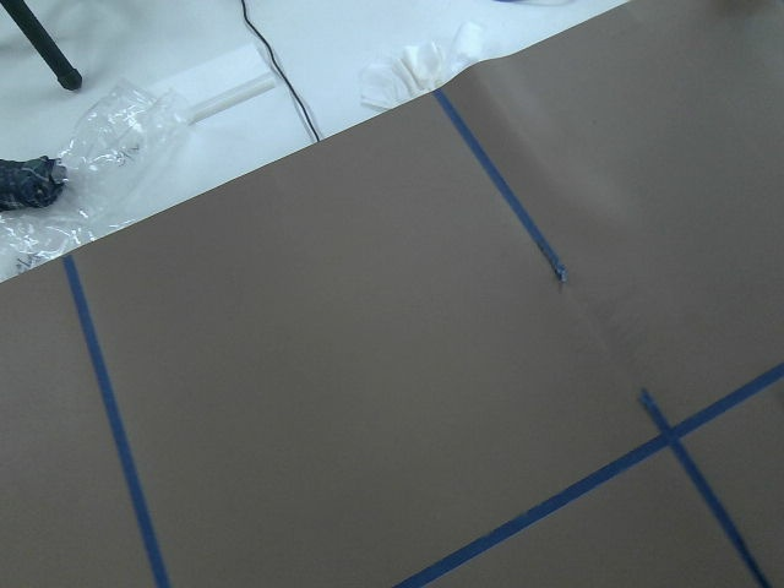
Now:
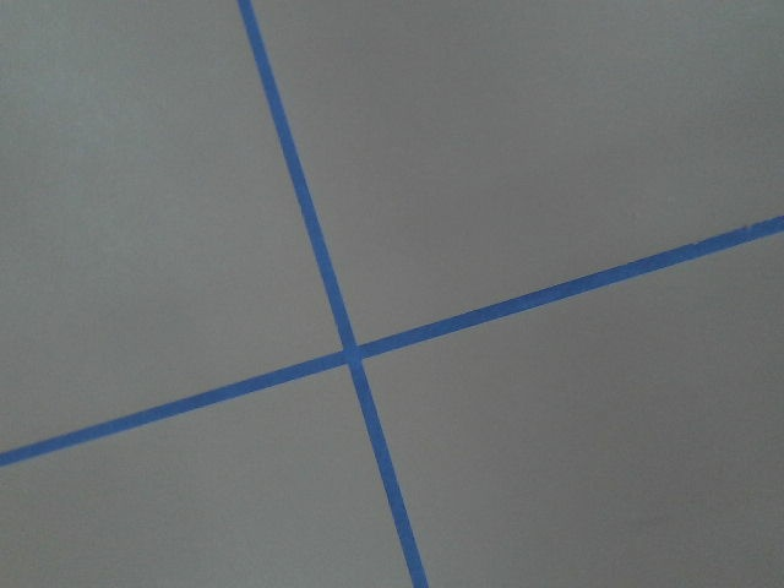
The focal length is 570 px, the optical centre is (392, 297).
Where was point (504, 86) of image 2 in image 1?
[321, 416]
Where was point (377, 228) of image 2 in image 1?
[226, 560]
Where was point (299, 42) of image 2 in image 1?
[147, 397]
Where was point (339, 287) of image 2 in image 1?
out of view
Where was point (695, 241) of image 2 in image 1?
[491, 529]
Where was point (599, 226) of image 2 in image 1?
[414, 527]
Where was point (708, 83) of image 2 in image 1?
[476, 396]
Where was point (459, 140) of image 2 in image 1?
[290, 467]
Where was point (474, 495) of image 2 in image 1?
out of view
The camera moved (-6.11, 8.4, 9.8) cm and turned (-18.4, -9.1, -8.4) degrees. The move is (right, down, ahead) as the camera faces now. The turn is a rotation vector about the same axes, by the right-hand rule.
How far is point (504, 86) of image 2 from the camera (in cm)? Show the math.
In image 1: (321, 416)
Lens distortion: small
Without the rotation = (321, 416) rotated by (18.4, 9.1, 8.4) degrees = (410, 226)
Shift in y = 226 - 86 = 140 px
Pixels from centre = 226 - 297 = -71 px
Depth = (focal length * move down - pixels from centre * move ahead) / shift = (570 * 8.4 - (-71) * 9.8) / 140 = (4788 - (-695.8)) / 140 = 5483.8 / 140 = 39.2 cm
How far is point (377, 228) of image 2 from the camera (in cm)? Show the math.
In image 1: (226, 560)
Lens distortion: small
Without the rotation = (226, 560) rotated by (18.4, 9.1, 8.4) degrees = (311, 339)
Shift in y = 339 - 228 = 111 px
Pixels from centre = 339 - 297 = 42 px
Depth = (focal length * move down - pixels from centre * move ahead) / shift = (570 * 8.4 - 42 * 9.8) / 111 = (4788 - 411.6) / 111 = 4376.4 / 111 = 39.4 cm
